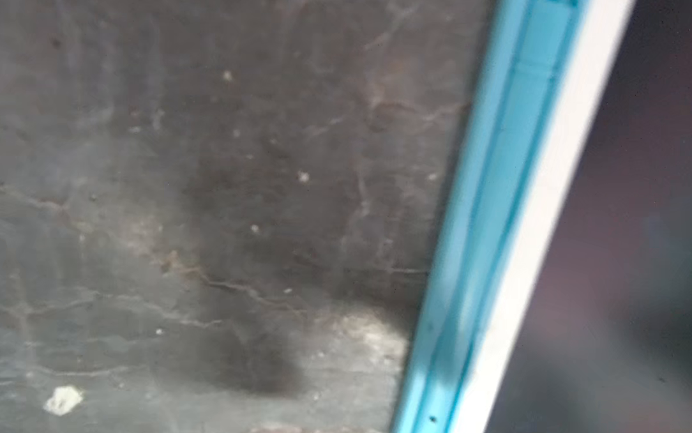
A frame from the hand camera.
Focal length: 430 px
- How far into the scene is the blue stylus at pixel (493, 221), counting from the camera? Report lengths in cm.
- 9 cm
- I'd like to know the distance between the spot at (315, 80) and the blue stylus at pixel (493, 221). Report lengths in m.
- 0.05 m
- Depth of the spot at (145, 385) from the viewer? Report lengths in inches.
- 4 in
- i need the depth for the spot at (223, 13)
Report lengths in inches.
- 3 in
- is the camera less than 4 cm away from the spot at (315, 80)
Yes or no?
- No
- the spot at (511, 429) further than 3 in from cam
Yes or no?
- Yes
